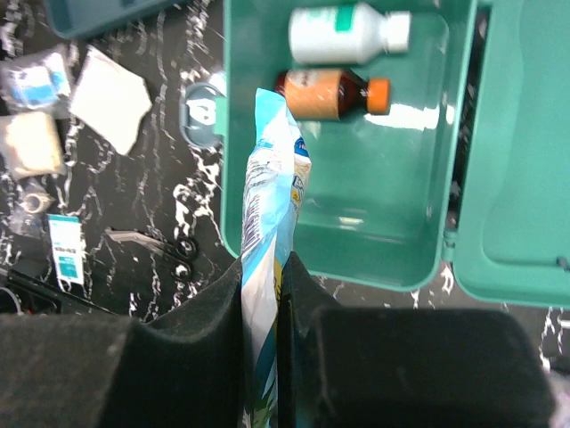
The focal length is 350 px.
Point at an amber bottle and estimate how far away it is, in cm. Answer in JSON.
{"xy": [319, 93], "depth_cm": 30.2}
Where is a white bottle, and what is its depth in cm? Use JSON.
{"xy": [349, 33], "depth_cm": 28.4}
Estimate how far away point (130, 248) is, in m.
0.473
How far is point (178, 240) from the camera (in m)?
0.438
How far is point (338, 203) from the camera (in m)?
0.360
